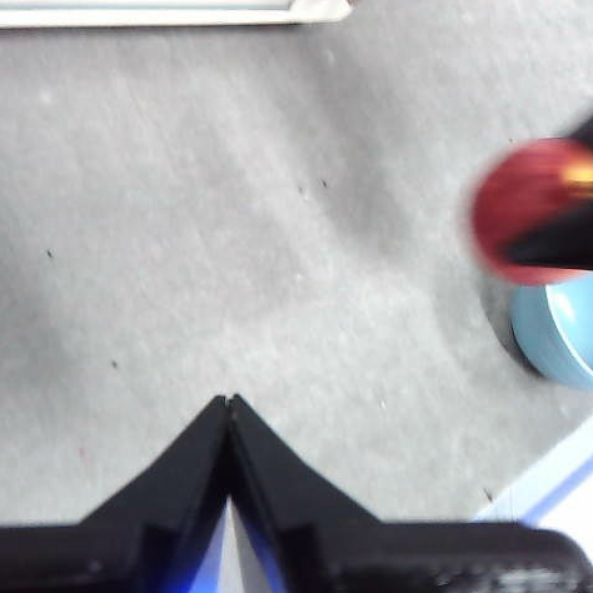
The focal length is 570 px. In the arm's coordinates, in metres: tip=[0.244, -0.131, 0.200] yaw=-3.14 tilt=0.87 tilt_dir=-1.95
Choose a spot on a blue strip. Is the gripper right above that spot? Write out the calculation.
Blue strip: pixel (572, 482)
Spot straight below the gripper: (77, 507)
Gap right in the image ≈ 0.371 m
Gap up in the image ≈ 0.027 m
Image right, in the arm's axes = (cos(yaw), sin(yaw)) = (cos(-3.14), sin(-3.14)) = (-1.000, -0.002)
Image up, in the arm's axes = (-sin(yaw), cos(yaw)) = (0.002, -1.000)
Move = gap right × image right + gap up × image up = 0.371 × (-1.000, -0.002) + 0.027 × (0.002, -1.000) = (-0.371, -0.028) m
Goal = tip + move = (0.244, -0.131) + (-0.371, -0.028) = (-0.127, -0.159) m
Distance to move = √((-0.371)² + (-0.028)²) = 0.372 m
Lined up (within 0.02 m)? 0.372 ≥ 0.02, so no
